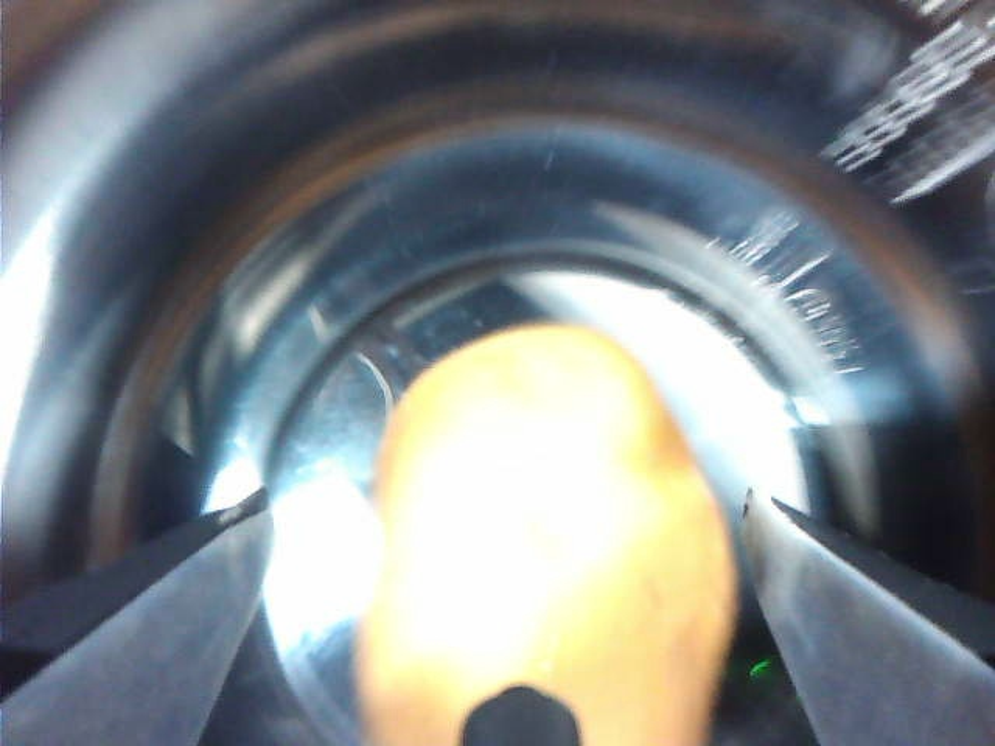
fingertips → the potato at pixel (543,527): 3 cm
